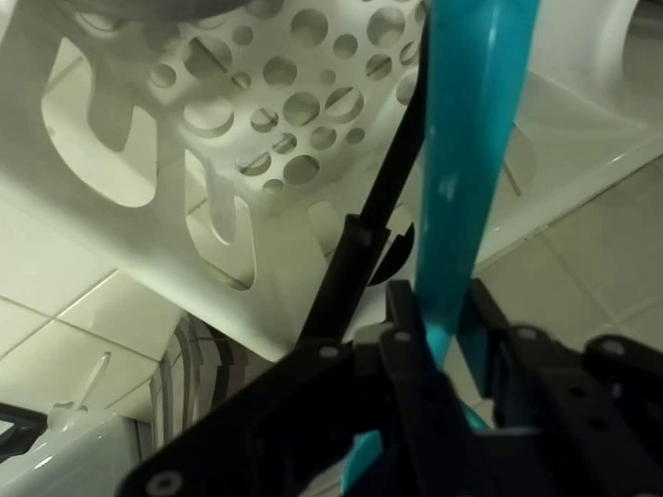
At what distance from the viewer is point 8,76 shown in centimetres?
19.8

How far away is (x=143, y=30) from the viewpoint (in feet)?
0.866

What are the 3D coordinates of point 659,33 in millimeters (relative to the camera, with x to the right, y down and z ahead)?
(183, -120, 285)

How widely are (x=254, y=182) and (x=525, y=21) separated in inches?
10.37

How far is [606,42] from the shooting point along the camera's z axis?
229 millimetres

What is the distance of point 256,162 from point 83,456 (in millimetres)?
383

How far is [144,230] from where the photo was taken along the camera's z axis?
0.228 metres

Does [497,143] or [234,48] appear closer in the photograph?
[497,143]

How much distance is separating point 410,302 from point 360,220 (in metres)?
0.141

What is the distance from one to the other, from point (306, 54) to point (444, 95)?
0.669ft

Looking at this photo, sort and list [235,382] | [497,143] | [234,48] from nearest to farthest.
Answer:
1. [497,143]
2. [234,48]
3. [235,382]

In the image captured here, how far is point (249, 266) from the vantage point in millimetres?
320

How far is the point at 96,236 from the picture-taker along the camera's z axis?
0.694 feet

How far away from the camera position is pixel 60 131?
296 millimetres

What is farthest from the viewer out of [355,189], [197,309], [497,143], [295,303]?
[355,189]

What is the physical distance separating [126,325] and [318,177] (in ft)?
0.668

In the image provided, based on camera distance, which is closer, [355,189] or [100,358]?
[355,189]

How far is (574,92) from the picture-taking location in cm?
27.7

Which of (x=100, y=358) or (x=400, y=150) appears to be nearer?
(x=400, y=150)

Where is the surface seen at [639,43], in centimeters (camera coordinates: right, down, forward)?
(17.1, -11.4, 28.4)

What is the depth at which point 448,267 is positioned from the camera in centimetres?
14.1

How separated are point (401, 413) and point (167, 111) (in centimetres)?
25.3

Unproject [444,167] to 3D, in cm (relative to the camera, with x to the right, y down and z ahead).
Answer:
(2.7, -1.9, 12.1)
